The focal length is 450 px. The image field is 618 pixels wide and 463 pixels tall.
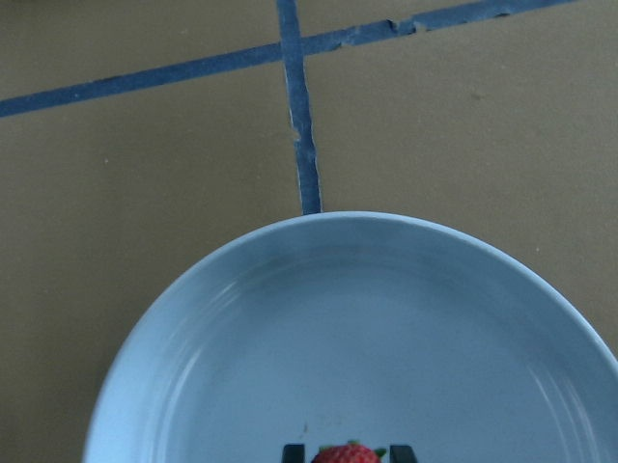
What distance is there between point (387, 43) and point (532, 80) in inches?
2.61

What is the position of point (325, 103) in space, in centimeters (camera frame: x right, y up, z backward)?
(0.7, 5.9, -20.8)

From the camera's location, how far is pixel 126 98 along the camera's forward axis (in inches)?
8.84

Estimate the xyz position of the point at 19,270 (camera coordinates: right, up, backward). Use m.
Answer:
(-0.141, -0.020, -0.217)

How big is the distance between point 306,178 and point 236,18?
0.302 feet

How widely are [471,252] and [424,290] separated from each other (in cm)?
2.6

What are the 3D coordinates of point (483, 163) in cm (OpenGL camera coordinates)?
(7.5, 2.9, -19.2)

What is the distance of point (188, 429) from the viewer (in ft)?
0.61

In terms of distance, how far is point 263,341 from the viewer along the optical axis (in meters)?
0.19

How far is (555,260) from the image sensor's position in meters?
0.18

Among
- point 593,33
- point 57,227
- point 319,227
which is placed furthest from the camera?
point 57,227

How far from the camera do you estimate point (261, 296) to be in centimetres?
18.7

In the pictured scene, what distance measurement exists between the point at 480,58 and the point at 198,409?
19.6 centimetres

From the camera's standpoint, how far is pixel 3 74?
239mm

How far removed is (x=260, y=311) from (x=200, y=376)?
3.7cm

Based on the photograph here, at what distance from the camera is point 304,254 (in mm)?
180

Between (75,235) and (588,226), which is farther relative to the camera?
(75,235)

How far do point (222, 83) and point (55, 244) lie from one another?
0.11m

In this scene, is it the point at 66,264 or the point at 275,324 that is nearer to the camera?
the point at 275,324

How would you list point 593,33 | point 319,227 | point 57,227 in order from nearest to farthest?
point 319,227 < point 593,33 < point 57,227

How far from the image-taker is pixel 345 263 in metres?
0.18

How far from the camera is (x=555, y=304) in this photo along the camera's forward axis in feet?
0.51
